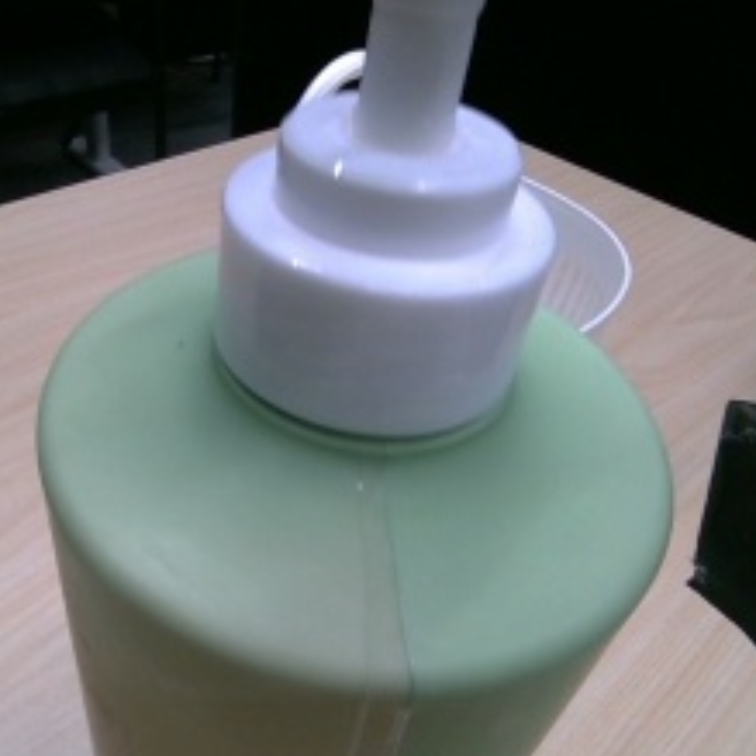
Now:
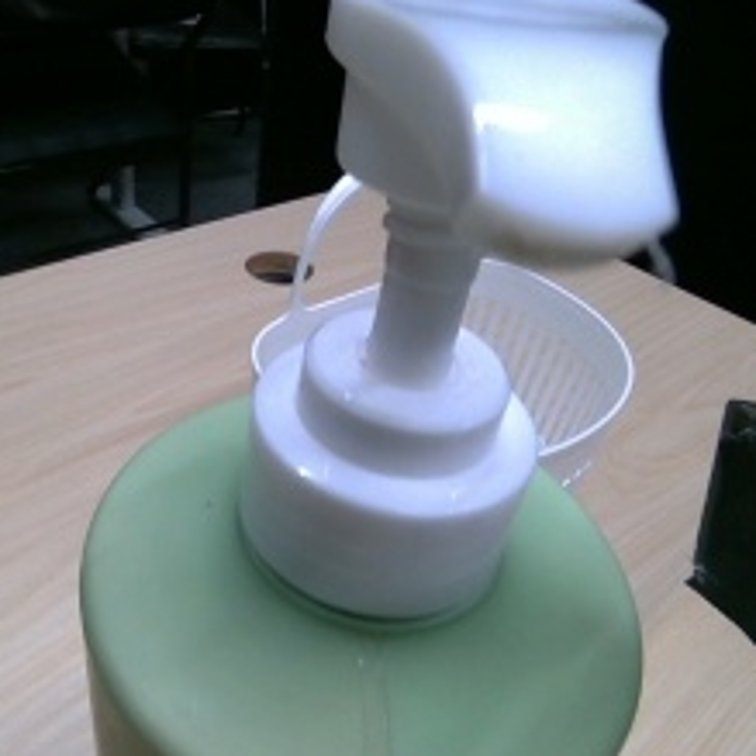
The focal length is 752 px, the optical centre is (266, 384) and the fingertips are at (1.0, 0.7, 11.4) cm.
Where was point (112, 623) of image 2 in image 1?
[71, 470]
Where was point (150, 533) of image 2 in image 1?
[117, 374]
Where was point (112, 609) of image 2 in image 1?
[71, 455]
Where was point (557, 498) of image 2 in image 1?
[570, 336]
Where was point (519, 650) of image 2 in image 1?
[531, 477]
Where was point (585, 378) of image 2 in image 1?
[580, 284]
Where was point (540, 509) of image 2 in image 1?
[553, 345]
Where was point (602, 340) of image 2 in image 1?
[598, 239]
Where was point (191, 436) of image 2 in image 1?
[161, 285]
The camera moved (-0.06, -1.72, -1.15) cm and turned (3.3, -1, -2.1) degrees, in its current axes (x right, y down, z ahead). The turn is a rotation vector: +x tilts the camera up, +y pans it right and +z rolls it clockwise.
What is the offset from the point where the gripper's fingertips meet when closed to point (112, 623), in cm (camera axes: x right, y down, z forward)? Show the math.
Match in image 1: (71, 470)
Lens distortion: small
With the camera's turn undone = (71, 470) rotated by (-3.3, 1, 2.1) degrees = (80, 507)
Parallax in y = 507 - 623 = -116 px
Pixels from centre = 507 - 384 = 123 px
Depth = (focal length * move down - pixels from centre * move ahead) / parallax = (752 * (-1.72) - 123 * (-1.15)) / (-116) = (-1293.44 - (-141.45)) / (-116) = -1151.99 / (-116) = 9.9 cm
Right of the camera = (x - centre x) * depth / focal length = (112 - 266) * 9.9 / 752 = -2.0 cm
Down from the camera = (y - centre y) * depth / focal length = (623 - 384) * 9.9 / 752 = 3.1 cm
Offset = (right, down, depth) - fingertips = (-2.0, 3.1, 9.9) - (1.0, 0.7, 11.4) = (-3.0, 2.4, -1.5) cm
Between the fingers? no
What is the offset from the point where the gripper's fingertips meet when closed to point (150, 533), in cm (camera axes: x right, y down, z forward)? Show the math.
Match in image 1: (117, 374)
Lens distortion: small
With the camera's turn undone = (117, 374) rotated by (-3.3, 1, 2.1) degrees = (130, 412)
Parallax in y = 412 - 533 = -121 px
Pixels from centre = 412 - 384 = 28 px
Depth = (focal length * move down - pixels from centre * move ahead) / parallax = (752 * (-1.72) - 28 * (-1.15)) / (-121) = (-1293.44 - (-32.2)) / (-121) = -1261.24 / (-121) = 10.4 cm
Right of the camera = (x - centre x) * depth / focal length = (150 - 266) * 10.4 / 752 = -1.6 cm
Down from the camera = (y - centre y) * depth / focal length = (533 - 384) * 10.4 / 752 = 2.1 cm
Offset = (right, down, depth) - fingertips = (-1.6, 2.1, 10.4) - (1.0, 0.7, 11.4) = (-2.6, 1.4, -1.0) cm
Between the fingers? maybe
